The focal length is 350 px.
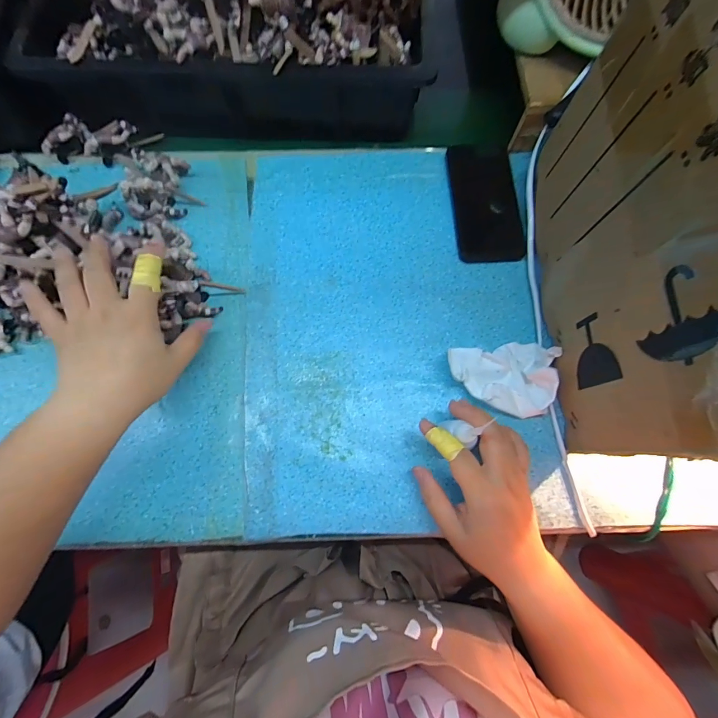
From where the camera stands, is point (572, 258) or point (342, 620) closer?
point (342, 620)

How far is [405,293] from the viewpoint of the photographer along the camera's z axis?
1.252ft

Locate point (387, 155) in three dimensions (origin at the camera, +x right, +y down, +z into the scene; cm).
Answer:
(3.5, -25.2, 43.5)

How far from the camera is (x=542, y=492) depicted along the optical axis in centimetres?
32.7

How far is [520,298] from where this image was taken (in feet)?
1.255

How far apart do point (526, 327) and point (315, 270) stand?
236 mm

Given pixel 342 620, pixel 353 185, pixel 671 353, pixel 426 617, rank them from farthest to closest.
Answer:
1. pixel 353 185
2. pixel 426 617
3. pixel 342 620
4. pixel 671 353

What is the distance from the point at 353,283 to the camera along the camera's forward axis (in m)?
0.385

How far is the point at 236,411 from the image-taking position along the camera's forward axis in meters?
0.346

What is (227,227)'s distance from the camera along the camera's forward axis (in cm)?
40.3

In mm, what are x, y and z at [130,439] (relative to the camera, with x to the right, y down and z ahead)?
(-220, 78, 338)

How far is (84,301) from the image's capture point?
279mm

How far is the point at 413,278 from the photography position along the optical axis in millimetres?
388

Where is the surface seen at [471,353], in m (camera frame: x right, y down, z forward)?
(0.112, -0.005, 0.348)

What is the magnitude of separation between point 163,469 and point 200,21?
1.482 ft

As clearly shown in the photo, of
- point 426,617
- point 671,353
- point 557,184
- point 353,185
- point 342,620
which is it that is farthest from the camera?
point 353,185

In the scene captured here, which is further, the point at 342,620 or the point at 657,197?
the point at 342,620

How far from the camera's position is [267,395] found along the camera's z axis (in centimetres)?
34.9

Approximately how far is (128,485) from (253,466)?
0.382 ft

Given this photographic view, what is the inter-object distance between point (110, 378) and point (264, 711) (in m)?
0.230

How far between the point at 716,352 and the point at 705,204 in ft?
0.266

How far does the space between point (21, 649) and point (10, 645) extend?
1.8 cm
